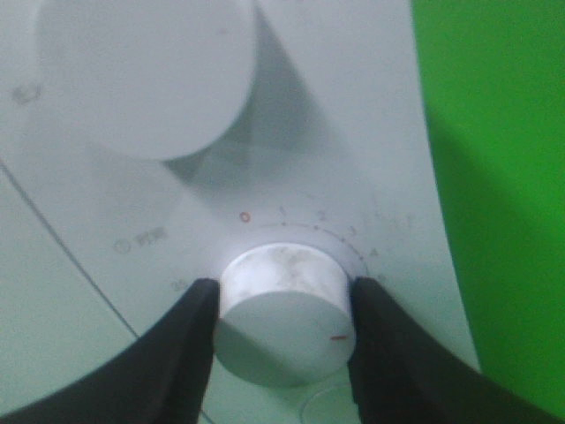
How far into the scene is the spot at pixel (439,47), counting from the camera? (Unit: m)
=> 0.528 m.
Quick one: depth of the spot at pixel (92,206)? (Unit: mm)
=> 109 mm.
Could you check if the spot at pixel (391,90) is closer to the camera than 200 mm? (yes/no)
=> Yes.
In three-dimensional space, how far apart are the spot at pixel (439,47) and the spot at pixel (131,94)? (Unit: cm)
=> 52.1 cm.
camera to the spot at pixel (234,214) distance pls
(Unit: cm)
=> 11.1 cm.
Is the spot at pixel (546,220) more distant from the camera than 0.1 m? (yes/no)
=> Yes.
